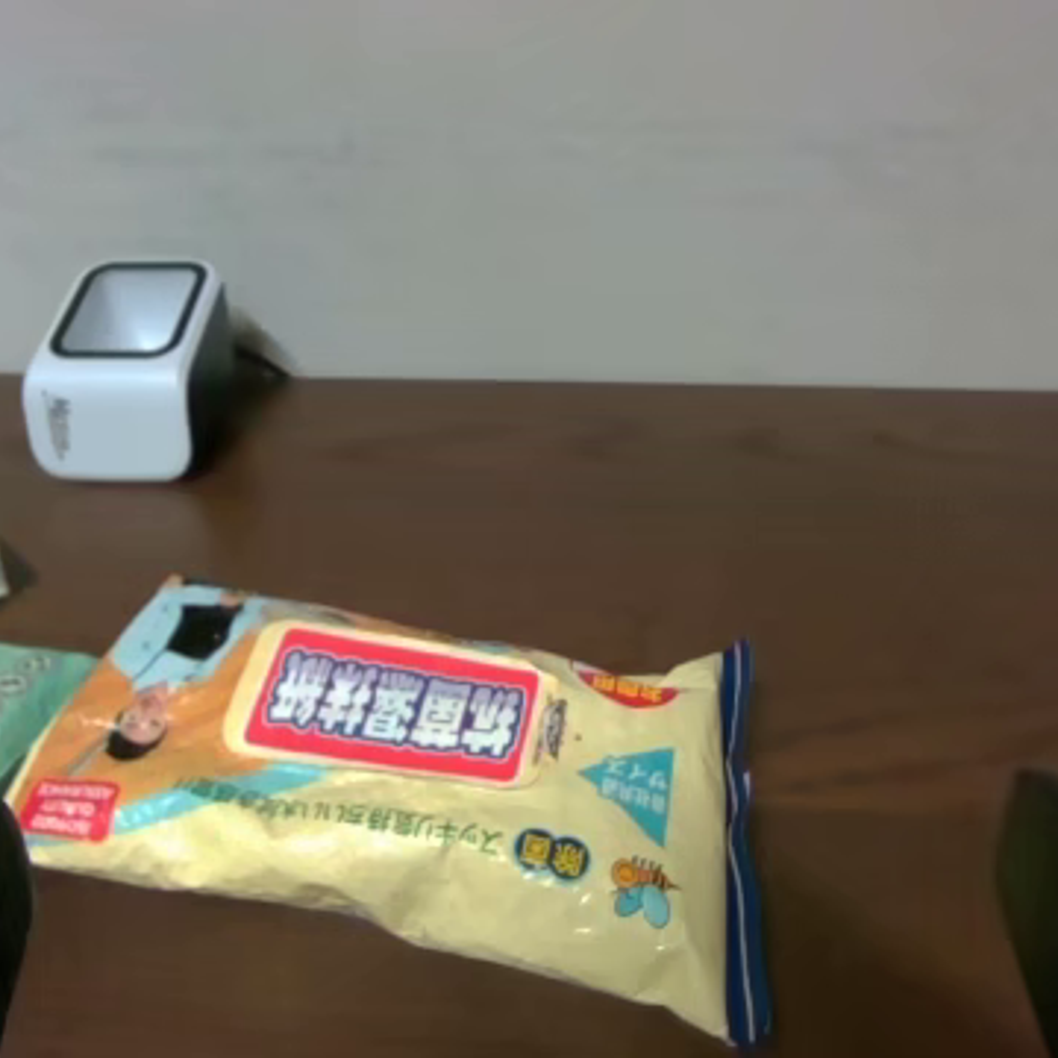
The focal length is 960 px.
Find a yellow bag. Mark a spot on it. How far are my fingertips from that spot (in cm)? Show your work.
Where the fingertips would meet: pixel (486, 875), depth ≈ 9.5 cm
Yellow bag: pixel (304, 753), depth ≈ 27.2 cm
Forward = object depth - fingertip depth = 27.2 - 9.5 = 17.7 cm
Right of the fingertips ≈ -5.2 cm
Down from the fingertips ≈ 3.1 cm
Distance = √(forward² + right² + down²) = √(17.7² + (-5.2)² + 3.1²) = 18.7 cm
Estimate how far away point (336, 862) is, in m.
0.250
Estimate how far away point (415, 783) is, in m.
0.264
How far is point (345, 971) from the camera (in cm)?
26.4
